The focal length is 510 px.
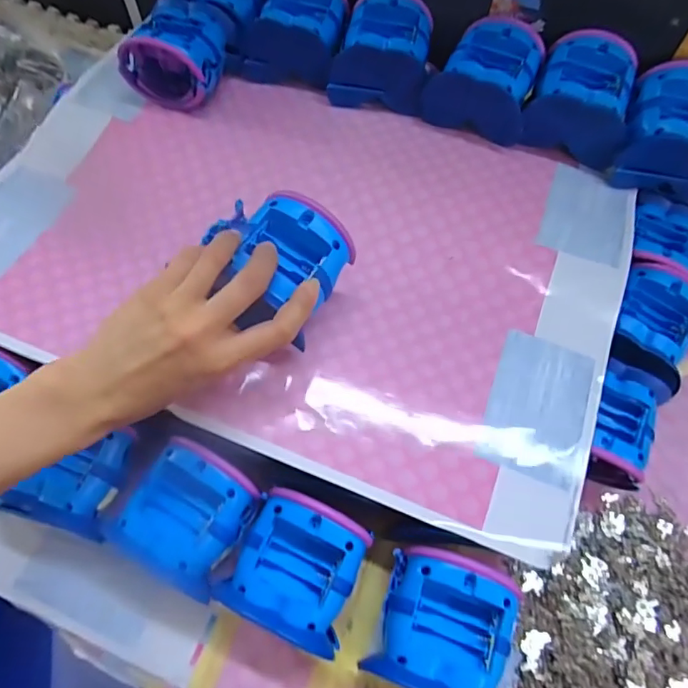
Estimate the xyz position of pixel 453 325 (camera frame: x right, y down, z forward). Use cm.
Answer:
(8.7, -1.5, 40.1)

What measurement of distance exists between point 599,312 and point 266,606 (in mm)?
328

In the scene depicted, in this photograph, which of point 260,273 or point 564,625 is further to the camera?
point 564,625

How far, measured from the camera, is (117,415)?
0.997 feet

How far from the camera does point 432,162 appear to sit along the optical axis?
0.47 m

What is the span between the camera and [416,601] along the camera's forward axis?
0.33m

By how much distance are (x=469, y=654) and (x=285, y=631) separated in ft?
0.38

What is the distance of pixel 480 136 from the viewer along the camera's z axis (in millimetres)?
482

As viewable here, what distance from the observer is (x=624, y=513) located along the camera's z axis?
1.337ft

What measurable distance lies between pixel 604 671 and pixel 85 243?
511 mm

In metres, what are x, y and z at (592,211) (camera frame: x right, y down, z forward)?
(0.219, -0.116, 0.447)

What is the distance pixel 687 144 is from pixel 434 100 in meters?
0.22

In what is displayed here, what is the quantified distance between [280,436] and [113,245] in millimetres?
221

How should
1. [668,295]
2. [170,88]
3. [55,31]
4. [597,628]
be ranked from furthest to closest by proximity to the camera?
[55,31]
[170,88]
[668,295]
[597,628]

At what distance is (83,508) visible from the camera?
1.193 ft

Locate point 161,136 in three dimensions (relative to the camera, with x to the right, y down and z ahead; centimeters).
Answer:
(-17.1, -19.4, 47.6)

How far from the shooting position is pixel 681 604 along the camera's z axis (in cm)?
37.7

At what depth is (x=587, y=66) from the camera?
453 mm

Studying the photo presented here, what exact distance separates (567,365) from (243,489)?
10.15 inches

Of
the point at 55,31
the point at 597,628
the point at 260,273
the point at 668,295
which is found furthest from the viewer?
the point at 55,31

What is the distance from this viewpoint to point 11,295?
401 millimetres

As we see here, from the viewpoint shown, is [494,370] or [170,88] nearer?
[494,370]

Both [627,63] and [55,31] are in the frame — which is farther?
[55,31]
